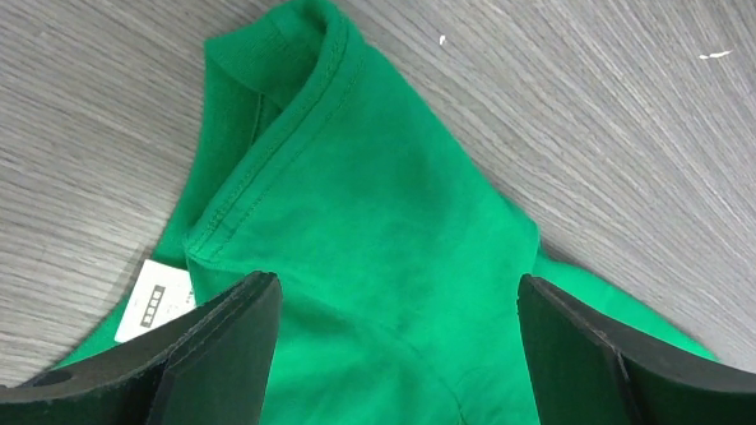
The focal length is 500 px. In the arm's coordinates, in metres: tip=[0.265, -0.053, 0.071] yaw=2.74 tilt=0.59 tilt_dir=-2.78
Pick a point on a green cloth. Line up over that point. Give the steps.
Green cloth: pixel (329, 183)
Going straight down, the gripper lands at: (347, 221)
Error right in the image: about -0.006 m
Error up in the image: about 0.016 m
Image right, in the arm's axes = (cos(yaw), sin(yaw)) = (cos(2.74), sin(2.74)) = (-0.920, 0.391)
Image up, in the arm's axes = (-sin(yaw), cos(yaw)) = (-0.391, -0.920)
Move = error right * image right + error up * image up = -0.006 * (-0.920, 0.391) + 0.016 * (-0.391, -0.920) = (-0.001, -0.017) m
New position = tip + move = (0.265, -0.053) + (-0.001, -0.017) = (0.264, -0.070) m
Length of the move = sqrt((-0.001)^2 + (-0.017)^2) = 0.017 m
Lined up before moving (within 0.02 m)? 0.017 < 0.02, so yes
